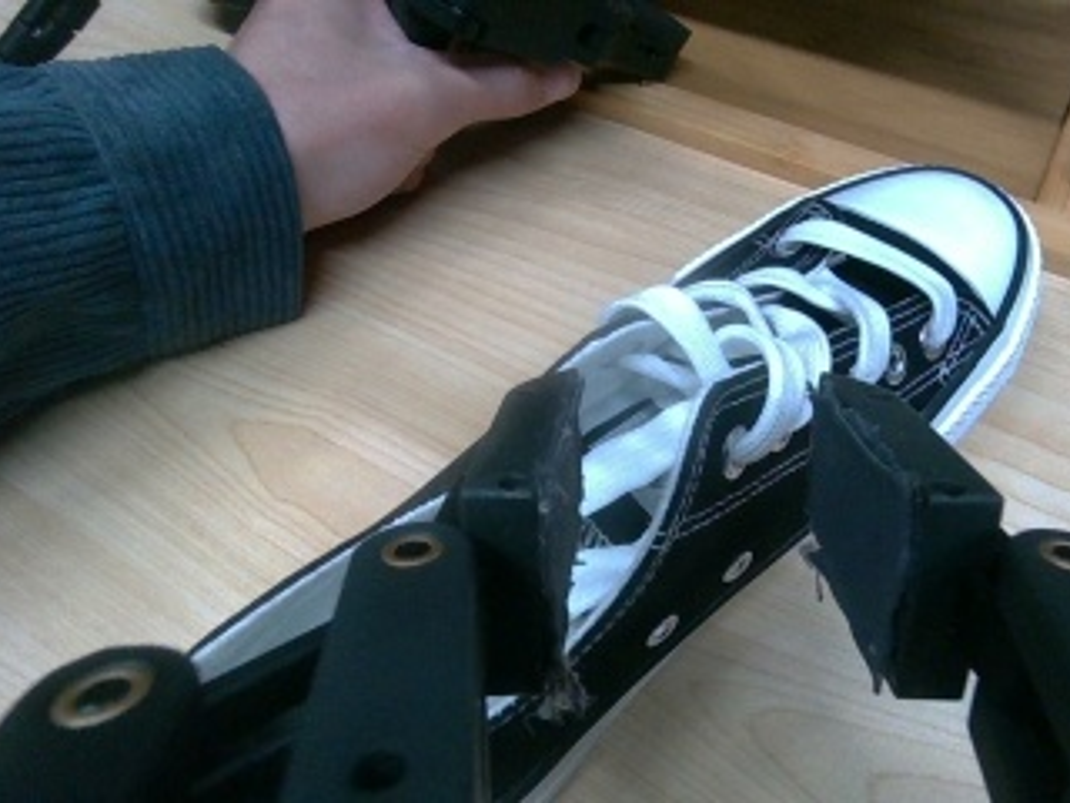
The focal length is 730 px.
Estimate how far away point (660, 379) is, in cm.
16.1
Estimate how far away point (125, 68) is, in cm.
19.7
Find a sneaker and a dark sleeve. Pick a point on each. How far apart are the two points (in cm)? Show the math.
Sneaker: at (874, 286), depth ≈ 18.5 cm
Dark sleeve: at (112, 255), depth ≈ 18.6 cm
Gap across the image ≈ 19.6 cm
Depth gap = 18.6 - 18.5 = 0.1 cm
Distance = √(gap across the image² + depth gap²) = √(19.6² + 0.1²) = 19.6 cm
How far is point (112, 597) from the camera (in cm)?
19.6
